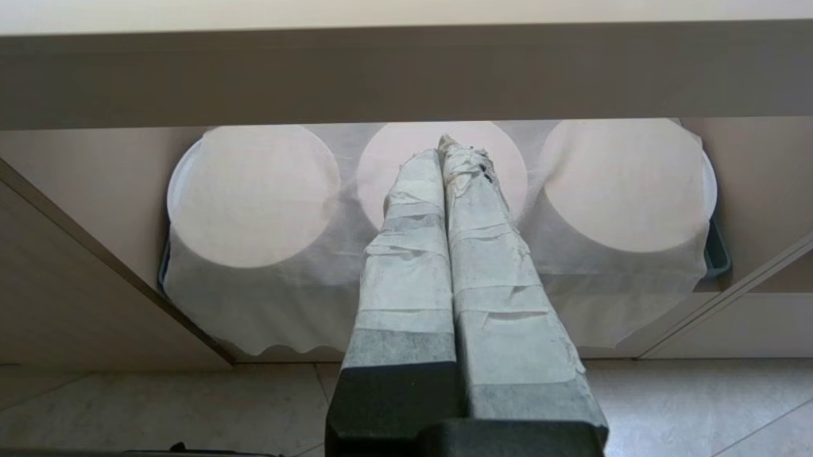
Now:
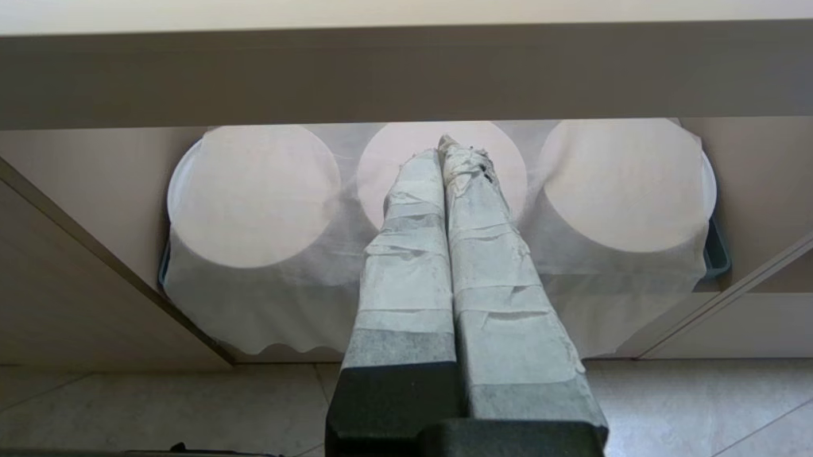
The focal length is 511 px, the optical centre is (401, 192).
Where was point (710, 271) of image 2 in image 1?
[710, 271]
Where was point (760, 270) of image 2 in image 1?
[761, 270]
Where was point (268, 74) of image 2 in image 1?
[268, 74]
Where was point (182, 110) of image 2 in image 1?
[181, 110]
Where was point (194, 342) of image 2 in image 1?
[194, 342]
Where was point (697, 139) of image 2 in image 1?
[697, 139]
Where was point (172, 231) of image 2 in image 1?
[172, 231]
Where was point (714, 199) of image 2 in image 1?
[715, 199]
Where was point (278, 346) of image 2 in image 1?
[278, 347]
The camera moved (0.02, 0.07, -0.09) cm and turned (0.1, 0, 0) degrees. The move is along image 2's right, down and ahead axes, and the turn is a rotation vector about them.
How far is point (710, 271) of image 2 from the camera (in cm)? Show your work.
In image 1: (710, 271)
Lens distortion: small
Without the rotation = (710, 271) rotated by (-0.1, 0, 0) degrees = (710, 272)
Disparity in y = 272 - 271 = 1 px, too small to triangulate
Estimated depth ~ 69.3 cm
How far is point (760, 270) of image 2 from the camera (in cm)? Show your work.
In image 1: (761, 270)
Lens distortion: small
Without the rotation = (761, 270) rotated by (-0.1, 0, 0) degrees = (761, 271)
Disparity in x = 761 - 760 = 1 px, too small to triangulate
Estimated depth ~ 65.4 cm
